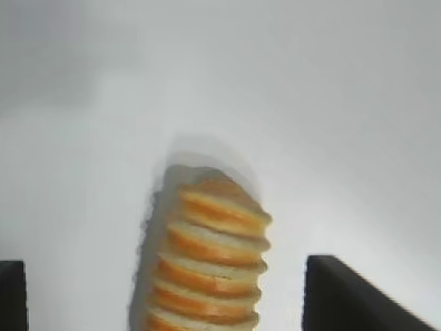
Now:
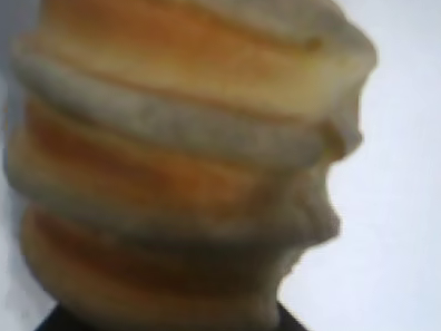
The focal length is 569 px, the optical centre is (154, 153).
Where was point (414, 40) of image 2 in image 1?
[336, 201]
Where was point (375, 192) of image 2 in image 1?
hidden
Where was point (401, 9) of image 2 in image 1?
[327, 181]
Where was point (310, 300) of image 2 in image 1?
out of view
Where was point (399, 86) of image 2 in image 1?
[328, 229]
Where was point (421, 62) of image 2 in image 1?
[341, 215]
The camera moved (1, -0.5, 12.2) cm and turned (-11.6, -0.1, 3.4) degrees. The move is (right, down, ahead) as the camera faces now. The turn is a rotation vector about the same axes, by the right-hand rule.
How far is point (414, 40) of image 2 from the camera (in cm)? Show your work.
Match in image 1: (336, 201)
Lens distortion: small
With the camera's turn undone = (336, 201) rotated by (11.6, 0.1, -3.4) degrees = (337, 74)
Disparity in x = 337 - 414 = -77 px
Pixels from centre = 337 - 154 = 183 px
Depth = (focal length · move right - pixels from centre · move ahead) / disparity = (569 · 1 - 183 · 12.2) / (-77) = (569 - 2232.6) / (-77) = -1663.6 / (-77) = 21.6 cm
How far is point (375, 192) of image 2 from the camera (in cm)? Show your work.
Match in image 1: hidden, so can't triangulate
Estimated depth ≈ 23.6 cm
